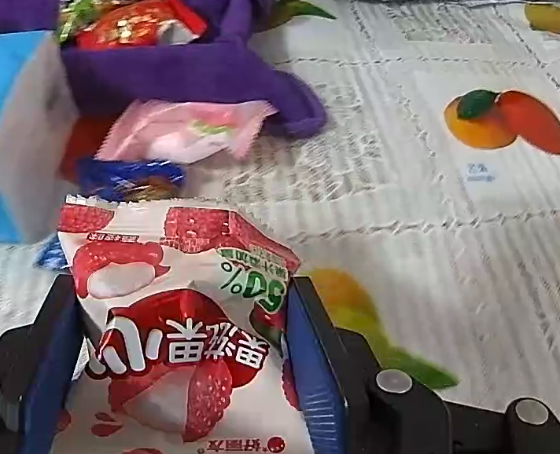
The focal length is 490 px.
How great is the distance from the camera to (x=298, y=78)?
0.249 metres

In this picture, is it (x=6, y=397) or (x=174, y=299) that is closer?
(x=6, y=397)

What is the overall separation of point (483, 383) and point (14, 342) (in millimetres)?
155

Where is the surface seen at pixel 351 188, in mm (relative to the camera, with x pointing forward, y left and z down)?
(216, -33, -17)

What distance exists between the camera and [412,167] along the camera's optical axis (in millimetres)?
225

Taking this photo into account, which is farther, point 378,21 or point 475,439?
point 378,21

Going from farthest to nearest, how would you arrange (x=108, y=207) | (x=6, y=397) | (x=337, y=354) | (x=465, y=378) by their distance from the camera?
1. (x=465, y=378)
2. (x=108, y=207)
3. (x=337, y=354)
4. (x=6, y=397)

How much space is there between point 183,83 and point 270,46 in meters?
0.080

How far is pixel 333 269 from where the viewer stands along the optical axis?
19.2cm

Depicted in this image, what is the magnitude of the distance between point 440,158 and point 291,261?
0.440 ft

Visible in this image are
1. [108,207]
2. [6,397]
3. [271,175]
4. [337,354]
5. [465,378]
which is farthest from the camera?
[271,175]

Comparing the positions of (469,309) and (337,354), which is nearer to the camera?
(337,354)

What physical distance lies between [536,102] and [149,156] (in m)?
0.226

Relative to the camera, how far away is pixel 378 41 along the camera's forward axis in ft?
0.948

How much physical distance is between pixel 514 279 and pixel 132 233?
0.159 metres

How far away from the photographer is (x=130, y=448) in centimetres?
9.2

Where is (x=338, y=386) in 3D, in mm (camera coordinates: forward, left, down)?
(84, -11, 29)

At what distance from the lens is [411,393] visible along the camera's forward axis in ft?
0.270

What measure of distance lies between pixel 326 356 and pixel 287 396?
0.063 ft

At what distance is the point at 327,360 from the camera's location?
90mm

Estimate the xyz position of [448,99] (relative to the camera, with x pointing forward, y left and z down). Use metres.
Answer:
(0.256, -0.097, -0.068)

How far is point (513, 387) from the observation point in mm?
161

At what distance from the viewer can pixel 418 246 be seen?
19.9 cm
